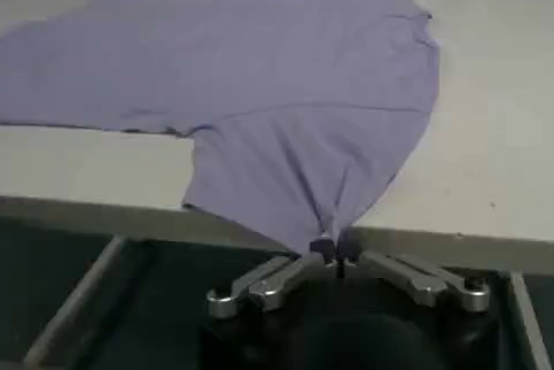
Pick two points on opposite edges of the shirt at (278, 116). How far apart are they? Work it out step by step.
True span ~ 38.4 cm
Opposite edges: (11, 124), (430, 113)
Span in pixels = sqrt((430 - 11)**2 + (124 - 113)**2) = 419 px
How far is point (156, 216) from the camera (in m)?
0.258
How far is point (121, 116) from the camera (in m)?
0.346
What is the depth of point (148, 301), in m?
1.022
